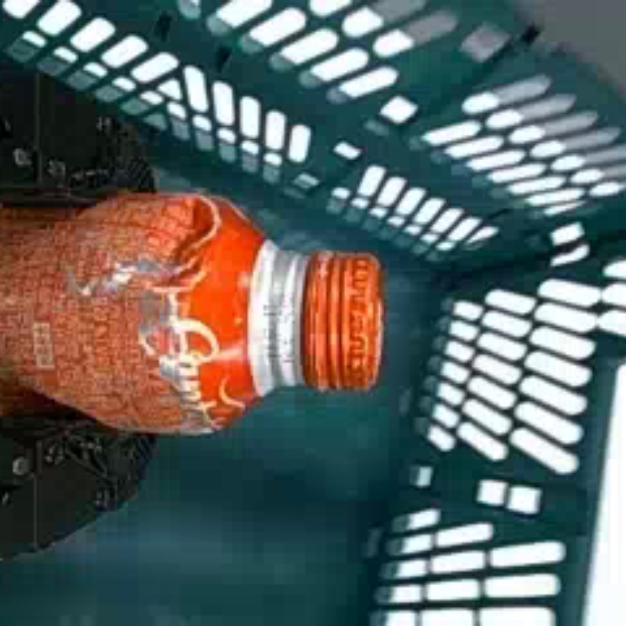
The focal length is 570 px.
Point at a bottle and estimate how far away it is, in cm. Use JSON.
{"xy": [66, 314], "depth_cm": 13.4}
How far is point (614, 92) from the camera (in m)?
0.200
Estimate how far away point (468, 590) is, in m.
0.288
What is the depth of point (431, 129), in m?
0.248
